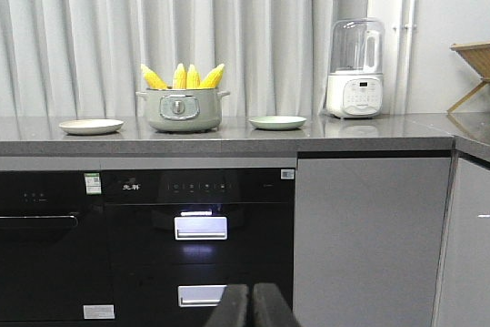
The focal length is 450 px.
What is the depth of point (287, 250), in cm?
141.6
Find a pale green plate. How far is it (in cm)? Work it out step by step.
Pixel: (277, 122)
Edge pixels: (250, 123), (305, 123)
Apparent span = 305 − 250 = 55 px
Physical span ≈ 17.8 cm
Distance = focal length × physical span ÷ apparent span = 450 × 17.8 ÷ 55 = 145.6 cm
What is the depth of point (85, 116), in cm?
189.4
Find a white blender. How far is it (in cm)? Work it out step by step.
Pixel: (355, 70)
Edge pixels: (330, 68), (381, 68)
Apparent span = 381 − 330 = 51 px
Physical span ≈ 20.6 cm
Distance = focal length × physical span ÷ apparent span = 450 × 20.6 ÷ 51 = 181.8 cm
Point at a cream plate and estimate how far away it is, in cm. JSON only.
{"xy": [91, 127], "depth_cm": 136.8}
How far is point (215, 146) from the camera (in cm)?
130.3
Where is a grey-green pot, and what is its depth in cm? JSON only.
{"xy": [178, 109], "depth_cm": 135.3}
